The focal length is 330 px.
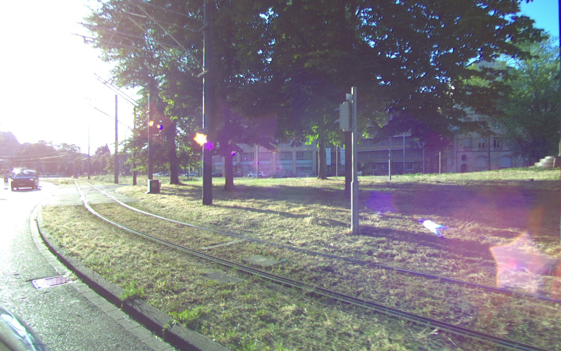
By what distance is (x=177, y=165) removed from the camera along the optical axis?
25.5 metres

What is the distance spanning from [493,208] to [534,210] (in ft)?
2.84

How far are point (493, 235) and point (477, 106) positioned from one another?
510 cm

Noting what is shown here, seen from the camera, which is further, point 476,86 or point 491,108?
point 491,108

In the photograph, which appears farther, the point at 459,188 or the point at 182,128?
the point at 182,128

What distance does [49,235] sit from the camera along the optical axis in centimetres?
797

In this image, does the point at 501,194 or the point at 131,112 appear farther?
the point at 131,112

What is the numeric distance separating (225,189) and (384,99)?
14.7 metres

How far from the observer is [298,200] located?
41.4 feet

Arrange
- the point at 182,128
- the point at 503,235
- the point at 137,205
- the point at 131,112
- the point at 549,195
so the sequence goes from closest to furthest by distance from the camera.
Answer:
the point at 503,235 → the point at 549,195 → the point at 137,205 → the point at 182,128 → the point at 131,112

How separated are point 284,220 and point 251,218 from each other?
1.15m

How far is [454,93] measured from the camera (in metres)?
9.26

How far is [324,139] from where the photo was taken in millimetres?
21576

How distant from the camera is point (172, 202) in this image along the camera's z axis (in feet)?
49.5

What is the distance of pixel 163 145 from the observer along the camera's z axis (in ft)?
76.3

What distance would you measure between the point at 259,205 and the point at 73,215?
6875 millimetres

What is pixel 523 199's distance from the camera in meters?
10.4

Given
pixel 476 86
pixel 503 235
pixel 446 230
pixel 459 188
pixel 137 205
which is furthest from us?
pixel 137 205

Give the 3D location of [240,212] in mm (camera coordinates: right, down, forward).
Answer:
(-1291, 1158, 10562)

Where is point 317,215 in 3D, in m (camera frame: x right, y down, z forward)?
(1.03, 1.08, 9.14)

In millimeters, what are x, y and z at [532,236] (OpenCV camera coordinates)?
(4691, 1093, 6080)

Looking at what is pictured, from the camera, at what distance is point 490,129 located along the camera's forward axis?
32.2 ft

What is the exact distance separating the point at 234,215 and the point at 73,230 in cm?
427
